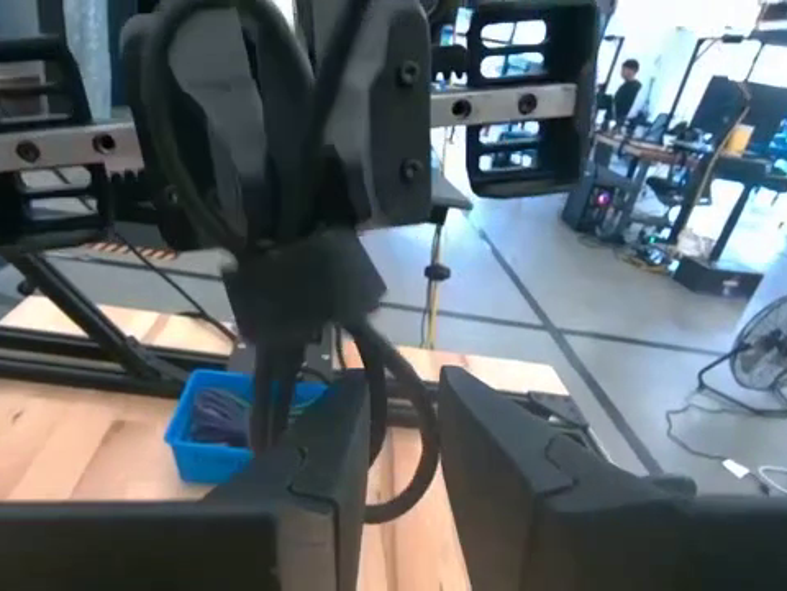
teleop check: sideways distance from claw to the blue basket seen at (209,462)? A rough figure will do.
14 cm to the left
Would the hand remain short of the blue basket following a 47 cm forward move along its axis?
Nope
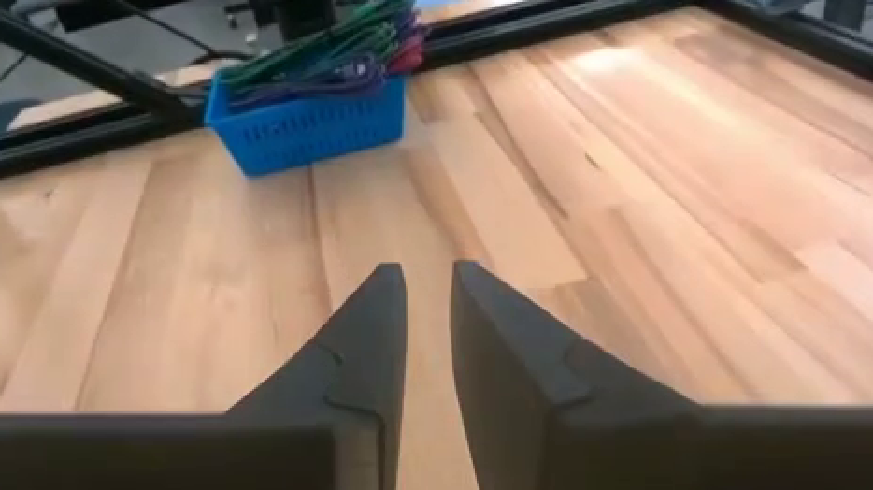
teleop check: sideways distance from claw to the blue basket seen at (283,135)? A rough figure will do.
8 cm to the left
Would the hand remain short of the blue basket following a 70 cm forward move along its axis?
Nope
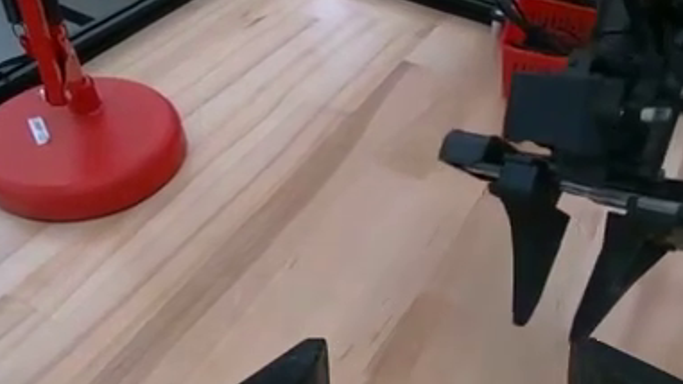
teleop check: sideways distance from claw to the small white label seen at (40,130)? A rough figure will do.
28 cm to the left
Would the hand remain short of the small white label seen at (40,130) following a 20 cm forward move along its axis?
Yep
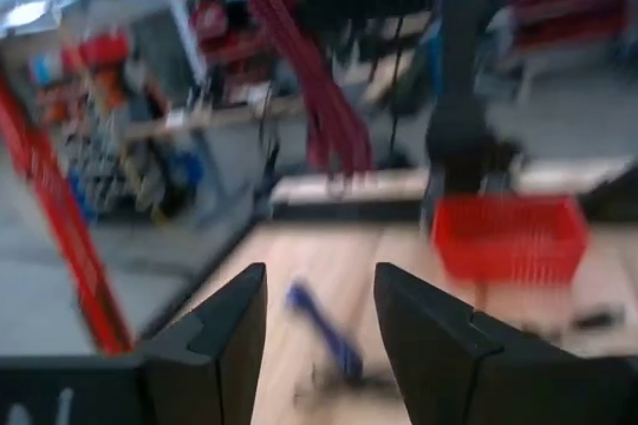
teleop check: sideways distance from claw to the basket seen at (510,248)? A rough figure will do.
23 cm to the right
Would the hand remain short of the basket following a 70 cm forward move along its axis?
Nope
